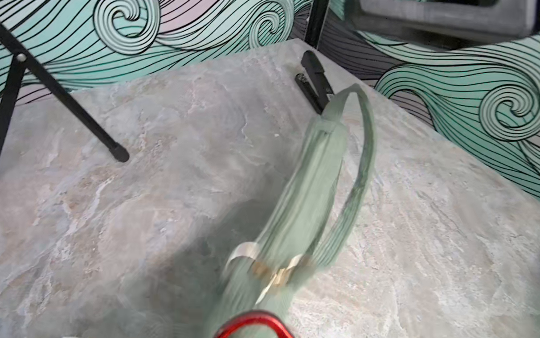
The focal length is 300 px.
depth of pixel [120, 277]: 32.3 centimeters.
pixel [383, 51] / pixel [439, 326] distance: 59.4 centimeters.
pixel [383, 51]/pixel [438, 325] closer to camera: Pixel [438, 325].
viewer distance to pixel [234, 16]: 67.7 centimeters.
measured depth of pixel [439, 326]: 33.8 centimeters.
